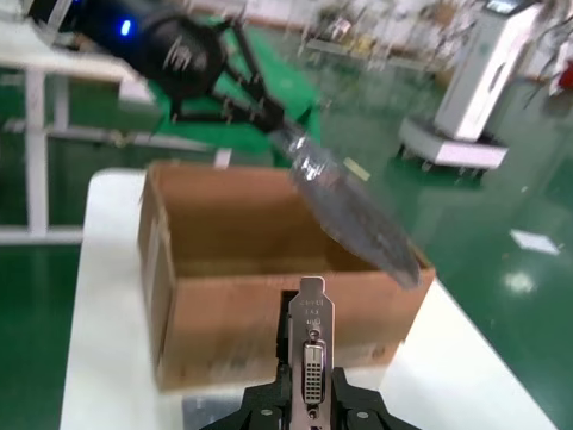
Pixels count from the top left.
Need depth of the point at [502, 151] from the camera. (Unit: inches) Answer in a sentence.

From where the picture was taken, the point at [502, 151] is about 131.7 in away.

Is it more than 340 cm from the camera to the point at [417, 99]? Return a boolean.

True

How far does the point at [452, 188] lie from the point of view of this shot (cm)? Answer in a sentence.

The camera is separated from the point at [452, 188] by 319.0 cm.

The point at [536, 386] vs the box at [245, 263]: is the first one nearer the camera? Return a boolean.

False

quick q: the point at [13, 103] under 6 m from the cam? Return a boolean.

True

